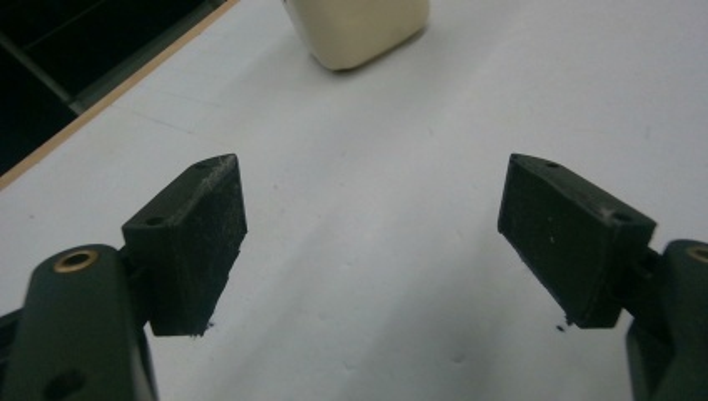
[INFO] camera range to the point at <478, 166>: 0.158 m
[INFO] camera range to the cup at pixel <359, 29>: 0.216 m
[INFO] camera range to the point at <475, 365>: 0.111 m
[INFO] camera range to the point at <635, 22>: 0.182 m
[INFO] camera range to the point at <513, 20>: 0.216 m
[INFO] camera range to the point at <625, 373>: 0.098 m
